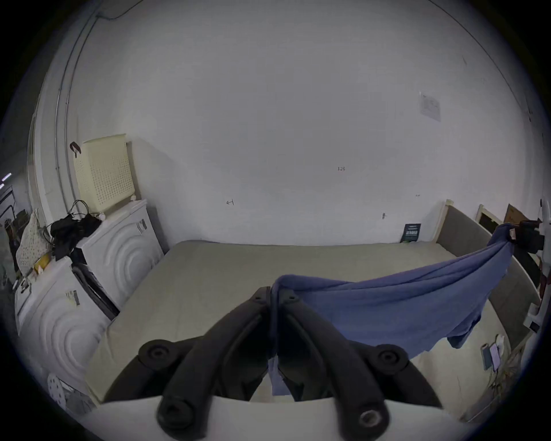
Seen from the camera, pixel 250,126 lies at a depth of 75 centimeters.
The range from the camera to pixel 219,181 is 89 centimeters.
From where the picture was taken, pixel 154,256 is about 92 centimeters away.
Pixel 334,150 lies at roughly 77 centimeters from the camera.
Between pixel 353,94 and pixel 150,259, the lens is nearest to pixel 353,94.
